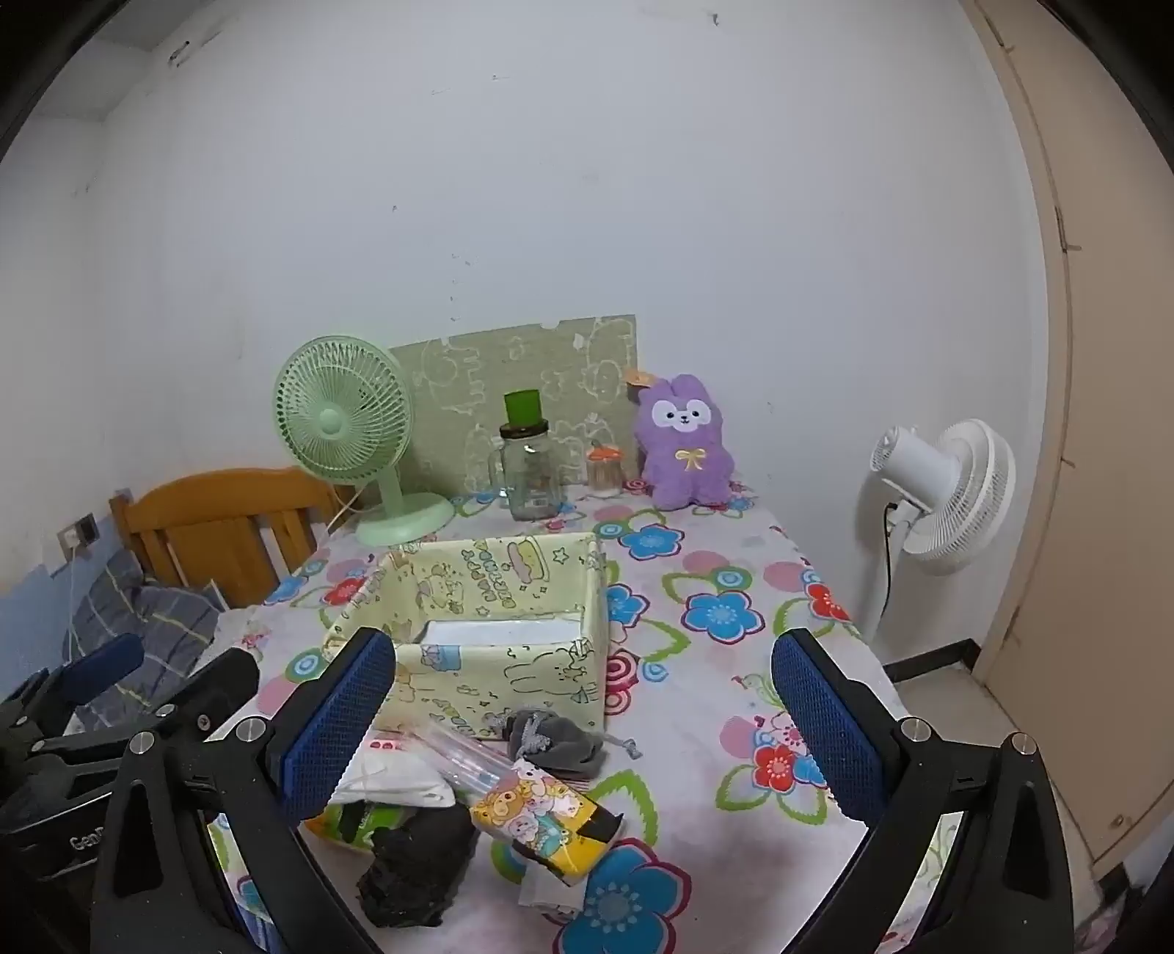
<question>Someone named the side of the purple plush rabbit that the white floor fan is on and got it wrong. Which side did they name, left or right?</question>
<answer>left</answer>
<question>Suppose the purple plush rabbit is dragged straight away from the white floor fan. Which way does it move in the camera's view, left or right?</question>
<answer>left</answer>
